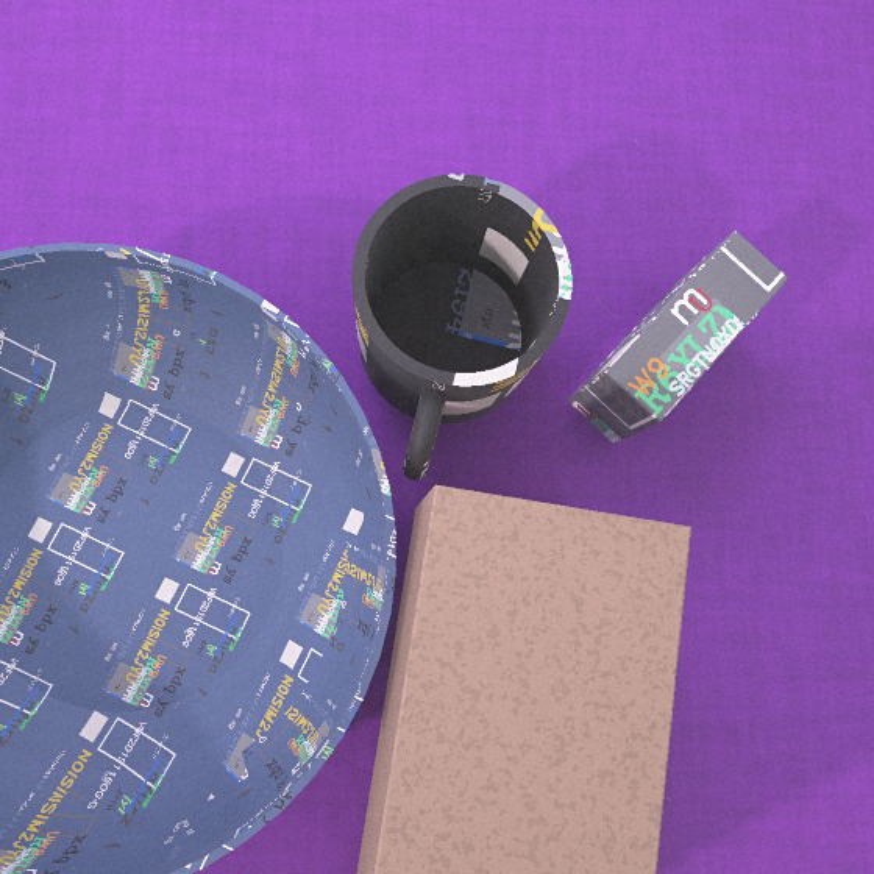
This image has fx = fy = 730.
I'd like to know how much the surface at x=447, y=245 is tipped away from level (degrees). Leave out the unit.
90
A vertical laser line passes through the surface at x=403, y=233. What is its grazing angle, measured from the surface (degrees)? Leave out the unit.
0
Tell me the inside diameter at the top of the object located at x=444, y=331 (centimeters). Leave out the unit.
7.4
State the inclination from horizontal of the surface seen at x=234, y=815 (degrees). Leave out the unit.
78
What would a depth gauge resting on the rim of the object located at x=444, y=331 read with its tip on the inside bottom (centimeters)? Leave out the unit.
7.8
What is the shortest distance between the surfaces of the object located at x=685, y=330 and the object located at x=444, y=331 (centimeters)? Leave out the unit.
2.5
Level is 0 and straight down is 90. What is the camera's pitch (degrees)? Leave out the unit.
81
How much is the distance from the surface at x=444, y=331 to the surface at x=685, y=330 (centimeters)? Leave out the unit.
11.2
